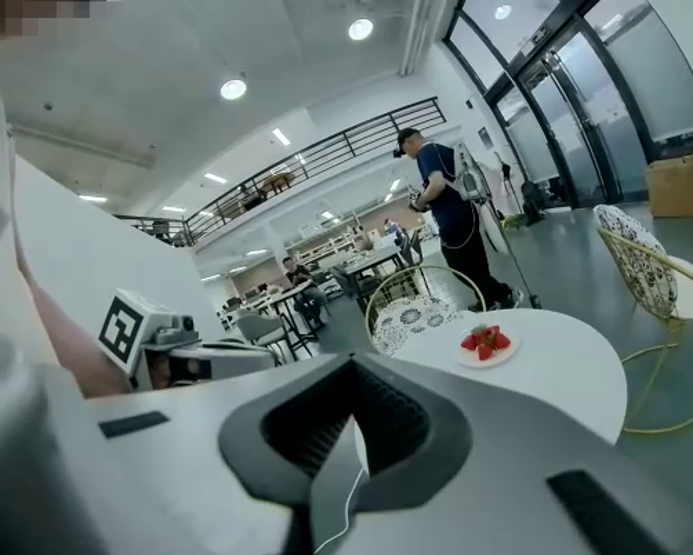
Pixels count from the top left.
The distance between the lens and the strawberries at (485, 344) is 38 centimeters.
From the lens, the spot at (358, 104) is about 416 centimeters away.
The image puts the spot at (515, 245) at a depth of 261 centimeters.
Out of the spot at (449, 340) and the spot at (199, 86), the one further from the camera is the spot at (199, 86).
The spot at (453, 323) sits 54 centimeters from the camera.
